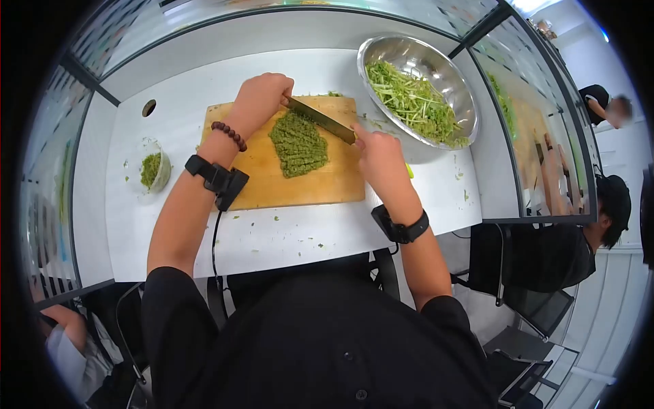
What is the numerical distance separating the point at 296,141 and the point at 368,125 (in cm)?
16.6

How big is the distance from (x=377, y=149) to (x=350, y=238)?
180 millimetres

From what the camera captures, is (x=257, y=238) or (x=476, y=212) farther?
(x=476, y=212)

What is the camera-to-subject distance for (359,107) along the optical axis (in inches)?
16.35

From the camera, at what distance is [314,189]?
37.3 cm

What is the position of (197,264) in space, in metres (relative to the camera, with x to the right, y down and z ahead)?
(-0.275, 0.095, 0.334)

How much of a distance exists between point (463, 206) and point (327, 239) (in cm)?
35.3

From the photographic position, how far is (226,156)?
24.7 centimetres

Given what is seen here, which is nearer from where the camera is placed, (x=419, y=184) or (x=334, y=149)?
(x=334, y=149)

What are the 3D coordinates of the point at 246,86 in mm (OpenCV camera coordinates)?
(-147, -207, 263)

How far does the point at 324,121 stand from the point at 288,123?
0.217ft

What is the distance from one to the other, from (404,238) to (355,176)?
14.8cm

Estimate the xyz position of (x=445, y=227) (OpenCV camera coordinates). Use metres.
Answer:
(0.261, 0.027, 0.463)

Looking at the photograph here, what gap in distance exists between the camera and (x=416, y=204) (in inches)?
12.22

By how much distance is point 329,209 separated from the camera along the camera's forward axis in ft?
1.27

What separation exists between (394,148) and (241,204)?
0.906 feet

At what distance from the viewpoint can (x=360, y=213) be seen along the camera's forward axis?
0.40 meters

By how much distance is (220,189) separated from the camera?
0.857 ft

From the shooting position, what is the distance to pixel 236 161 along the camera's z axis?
1.127ft

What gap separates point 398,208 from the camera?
306 mm
